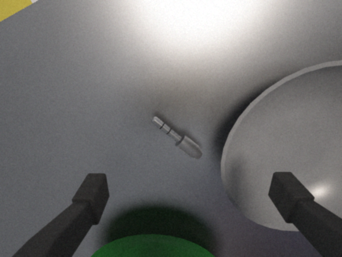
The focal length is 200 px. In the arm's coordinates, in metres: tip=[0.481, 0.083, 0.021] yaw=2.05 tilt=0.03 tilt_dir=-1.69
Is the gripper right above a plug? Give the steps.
Plug: at (180, 140)
Going straight down, the gripper lands at: (183, 131)
Offset right in the image ≈ -0.003 m
Offset up in the image ≈ -0.004 m
Image right, in the arm's axes = (cos(yaw), sin(yaw)) = (cos(2.05), sin(2.05)) = (-0.461, 0.887)
Image up, in the arm's axes = (-sin(yaw), cos(yaw)) = (-0.887, -0.461)
Move = offset right · image right + offset up · image up = -0.003 · (-0.461, 0.887) + (-0.004) · (-0.887, -0.461) = (0.005, -0.001) m
Goal = tip + move = (0.481, 0.083) + (0.005, -0.001) = (0.486, 0.082) m
Distance to move = √(0.005² + (-0.001)²) = 0.005 m
Lined up (within 0.02 m)? 0.005 < 0.02, so yes
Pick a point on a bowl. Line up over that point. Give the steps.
Bowl: at (288, 143)
Going straight down, the gripper lands at: (183, 131)
Offset right in the image ≈ 0.092 m
Offset up in the image ≈ -0.010 m
Image right, in the arm's axes = (cos(yaw), sin(yaw)) = (cos(2.05), sin(2.05)) = (-0.461, 0.887)
Image up, in the arm's axes = (-sin(yaw), cos(yaw)) = (-0.887, -0.461)
Move = offset right · image right + offset up · image up = 0.092 · (-0.461, 0.887) + (-0.010) · (-0.887, -0.461) = (-0.034, 0.086) m
Goal = tip + move = (0.481, 0.083) + (-0.034, 0.086) = (0.447, 0.169) m
Distance to move = √((-0.034)² + 0.086²) = 0.092 m
Lined up to begin with (within 0.02 m)? 0.092 ≥ 0.02, so no
